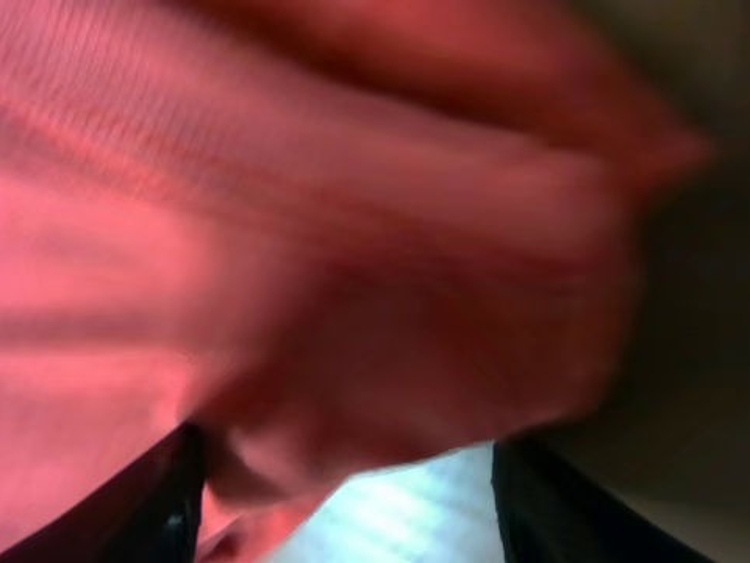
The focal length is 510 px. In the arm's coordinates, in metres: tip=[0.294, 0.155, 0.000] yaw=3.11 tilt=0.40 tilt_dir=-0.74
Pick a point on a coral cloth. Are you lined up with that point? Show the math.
Coral cloth: pixel (249, 218)
Spot straight below the gripper: (356, 443)
Error right in the picture ≈ -0.021 m
Error up in the picture ≈ 0.045 m
Picture right, in the arm's axes = (cos(yaw), sin(yaw)) = (cos(3.11), sin(3.11)) = (-1.000, 0.032)
Picture up, in the arm's axes = (-sin(yaw), cos(yaw)) = (-0.032, -1.000)
Move = error right * picture right + error up * picture up = -0.021 * (-1.000, 0.032) + 0.045 * (-0.032, -1.000) = (0.020, -0.046) m
New position = tip + move = (0.294, 0.155) + (0.020, -0.046) = (0.314, 0.109) m
Distance to move = sqrt(0.020^2 + (-0.046)^2) = 0.050 m
Lined up (within 0.02 m)? 0.050 >= 0.02, so no
